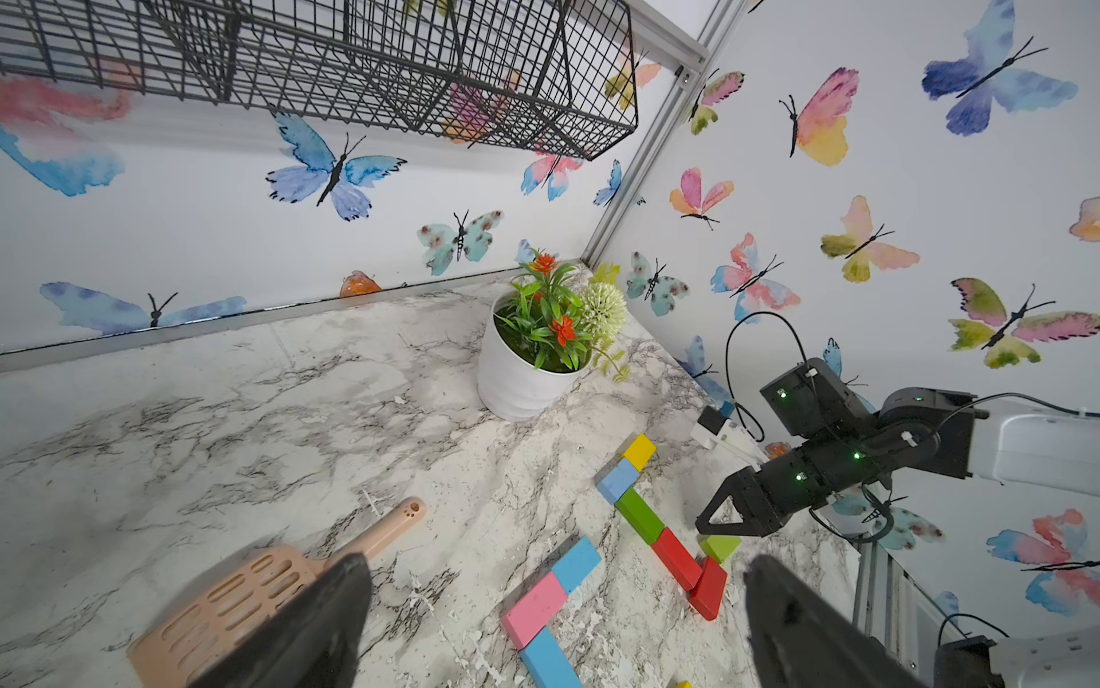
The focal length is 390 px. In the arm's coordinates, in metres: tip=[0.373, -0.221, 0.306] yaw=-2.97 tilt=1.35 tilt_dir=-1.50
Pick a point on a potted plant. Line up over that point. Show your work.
Potted plant: at (552, 328)
Spot straight below the gripper: below the image
Offset right in the image ≈ 0.057 m
Offset up in the image ≈ 0.273 m
Image right, in the arm's axes = (cos(yaw), sin(yaw)) = (cos(-2.97), sin(-2.97)) = (-0.985, -0.171)
Image up, in the arm's axes = (-sin(yaw), cos(yaw)) = (0.171, -0.985)
Move = offset right × image right + offset up × image up = 0.057 × (-0.985, -0.171) + 0.273 × (0.171, -0.985) = (-0.009, -0.279) m
Goal = tip + move = (0.373, -0.221) + (-0.009, -0.279) = (0.364, -0.500) m
Distance to move = √((-0.009)² + (-0.279)²) = 0.279 m
Lined up before the move (within 0.02 m)? 0.279 ≥ 0.02, so no
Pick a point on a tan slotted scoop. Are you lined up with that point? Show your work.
Tan slotted scoop: at (200, 634)
Spot straight below the gripper: below the image
Offset right in the image ≈ -0.128 m
Offset up in the image ≈ 0.037 m
Image right, in the arm's axes = (cos(yaw), sin(yaw)) = (cos(-2.97), sin(-2.97)) = (-0.985, -0.171)
Image up, in the arm's axes = (-sin(yaw), cos(yaw)) = (0.171, -0.985)
Move = offset right × image right + offset up × image up = -0.128 × (-0.985, -0.171) + 0.037 × (0.171, -0.985) = (0.132, -0.015) m
Goal = tip + move = (0.373, -0.221) + (0.132, -0.015) = (0.505, -0.236) m
Distance to move = √(0.132² + (-0.015)²) = 0.133 m
Lined up (within 0.02 m)? 0.133 ≥ 0.02, so no
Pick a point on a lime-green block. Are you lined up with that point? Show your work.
Lime-green block: at (632, 505)
Spot straight below the gripper: below the image
Offset right in the image ≈ 0.228 m
Offset up in the image ≈ 0.203 m
Image right, in the arm's axes = (cos(yaw), sin(yaw)) = (cos(-2.97), sin(-2.97)) = (-0.985, -0.171)
Image up, in the arm's axes = (-sin(yaw), cos(yaw)) = (0.171, -0.985)
Move = offset right × image right + offset up × image up = 0.228 × (-0.985, -0.171) + 0.203 × (0.171, -0.985) = (-0.190, -0.239) m
Goal = tip + move = (0.373, -0.221) + (-0.190, -0.239) = (0.183, -0.460) m
Distance to move = √((-0.190)² + (-0.239)²) = 0.305 m
Lined up (within 0.02 m)? 0.305 ≥ 0.02, so no
